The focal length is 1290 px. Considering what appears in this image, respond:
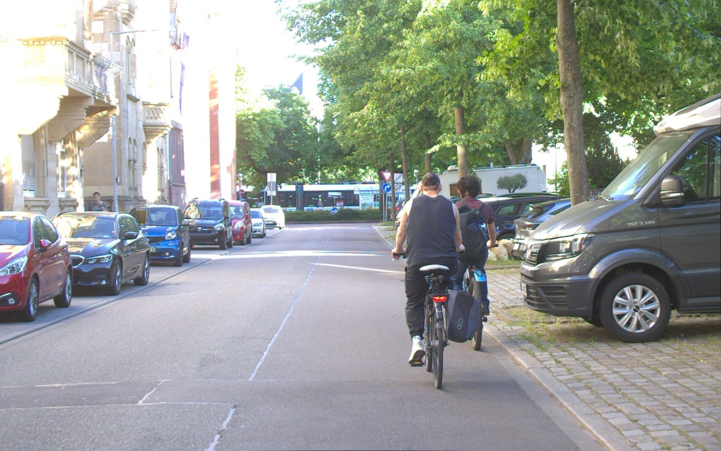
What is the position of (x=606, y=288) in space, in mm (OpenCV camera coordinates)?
(2464, 667, 12755)

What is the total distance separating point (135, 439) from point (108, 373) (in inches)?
142

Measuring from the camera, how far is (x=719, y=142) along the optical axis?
12809mm

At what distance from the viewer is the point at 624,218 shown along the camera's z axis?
41.9 feet

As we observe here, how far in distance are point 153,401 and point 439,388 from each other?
2378 mm

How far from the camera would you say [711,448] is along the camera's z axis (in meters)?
7.76

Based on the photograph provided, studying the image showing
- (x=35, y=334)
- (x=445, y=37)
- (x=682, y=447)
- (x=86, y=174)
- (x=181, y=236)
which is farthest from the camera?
(x=86, y=174)

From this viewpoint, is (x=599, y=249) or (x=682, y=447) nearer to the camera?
(x=682, y=447)

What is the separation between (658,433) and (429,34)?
20430 mm

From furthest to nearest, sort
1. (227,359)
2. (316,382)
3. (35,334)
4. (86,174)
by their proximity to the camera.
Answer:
1. (86,174)
2. (35,334)
3. (227,359)
4. (316,382)

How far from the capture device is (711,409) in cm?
910

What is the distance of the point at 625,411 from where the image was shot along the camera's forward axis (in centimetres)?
920

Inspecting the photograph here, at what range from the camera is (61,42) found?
1170 inches

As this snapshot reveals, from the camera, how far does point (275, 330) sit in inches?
612

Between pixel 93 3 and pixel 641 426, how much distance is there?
25.7 metres

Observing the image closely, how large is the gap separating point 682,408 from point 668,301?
3723 mm

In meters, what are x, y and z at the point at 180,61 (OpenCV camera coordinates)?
(-6.97, -6.19, 50.30)

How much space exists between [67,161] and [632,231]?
76.4ft

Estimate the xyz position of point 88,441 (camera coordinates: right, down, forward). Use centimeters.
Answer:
(-175, 143, 837)

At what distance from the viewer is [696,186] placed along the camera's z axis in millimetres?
12798

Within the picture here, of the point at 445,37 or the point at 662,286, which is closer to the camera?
the point at 662,286

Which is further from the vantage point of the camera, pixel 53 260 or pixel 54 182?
pixel 54 182

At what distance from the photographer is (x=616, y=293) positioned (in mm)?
12863
